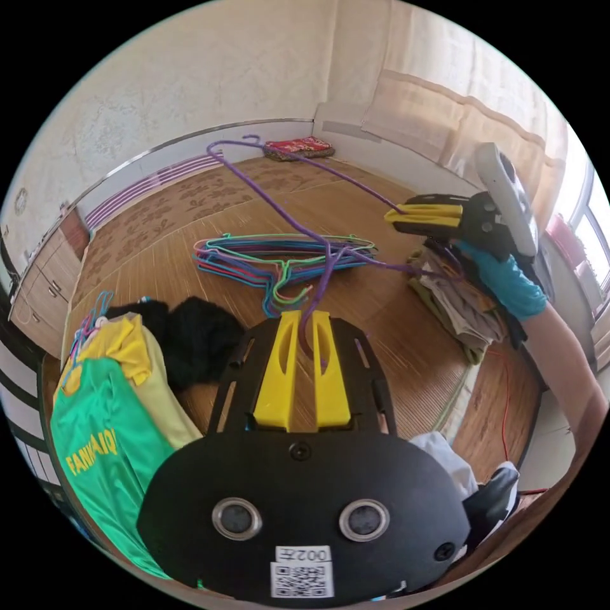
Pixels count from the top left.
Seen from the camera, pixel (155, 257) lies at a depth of 61.0 centimeters.
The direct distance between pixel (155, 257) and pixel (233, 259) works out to 49.7 centimeters.
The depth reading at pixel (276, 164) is 134.7 centimeters.
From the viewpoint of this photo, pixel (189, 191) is 103.4 centimeters away.
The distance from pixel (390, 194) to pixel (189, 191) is 151.4 centimeters.
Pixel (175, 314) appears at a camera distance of 42.2 centimeters.
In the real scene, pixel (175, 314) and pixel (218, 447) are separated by 50.9 centimeters, point to point.
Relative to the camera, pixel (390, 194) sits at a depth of 104.6 centimeters.
